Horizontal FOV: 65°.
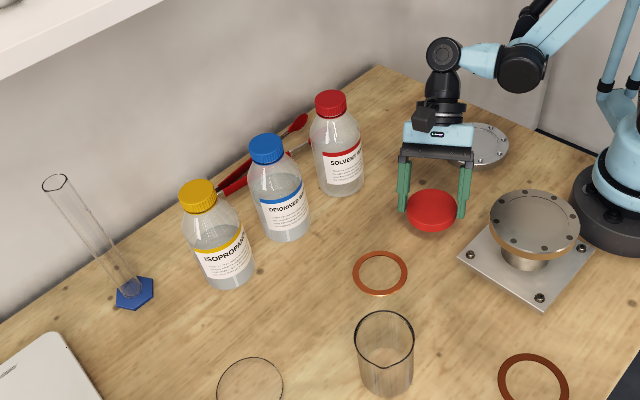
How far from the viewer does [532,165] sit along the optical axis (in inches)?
34.19

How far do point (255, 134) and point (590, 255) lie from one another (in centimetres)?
61.8

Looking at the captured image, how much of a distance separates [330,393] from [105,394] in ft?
1.007

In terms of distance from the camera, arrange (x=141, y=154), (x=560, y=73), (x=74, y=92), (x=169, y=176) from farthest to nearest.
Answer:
(x=560, y=73), (x=169, y=176), (x=141, y=154), (x=74, y=92)

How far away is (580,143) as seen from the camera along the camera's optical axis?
2012mm

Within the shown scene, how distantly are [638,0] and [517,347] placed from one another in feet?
1.659

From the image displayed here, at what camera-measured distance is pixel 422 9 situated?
1180mm

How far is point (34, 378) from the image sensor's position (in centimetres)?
69.6

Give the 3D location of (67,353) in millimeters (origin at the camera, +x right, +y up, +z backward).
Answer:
(-357, -217, -716)

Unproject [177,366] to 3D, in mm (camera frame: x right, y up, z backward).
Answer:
(-197, -230, -700)

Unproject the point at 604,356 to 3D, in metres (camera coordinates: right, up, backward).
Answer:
(0.356, -0.196, -0.634)

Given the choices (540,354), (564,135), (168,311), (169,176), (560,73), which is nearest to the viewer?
(540,354)

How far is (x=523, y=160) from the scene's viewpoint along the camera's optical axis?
879 millimetres

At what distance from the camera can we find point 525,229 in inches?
26.57

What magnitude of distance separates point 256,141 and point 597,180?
0.484 metres

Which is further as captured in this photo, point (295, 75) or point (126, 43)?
point (295, 75)

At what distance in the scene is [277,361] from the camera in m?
0.686

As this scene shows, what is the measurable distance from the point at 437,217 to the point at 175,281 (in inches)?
16.43

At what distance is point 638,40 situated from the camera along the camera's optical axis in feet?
5.332

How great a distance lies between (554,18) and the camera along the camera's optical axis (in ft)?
2.015

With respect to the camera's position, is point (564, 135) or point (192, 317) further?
point (564, 135)

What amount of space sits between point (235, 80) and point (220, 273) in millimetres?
358

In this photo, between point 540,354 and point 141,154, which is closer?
point 540,354
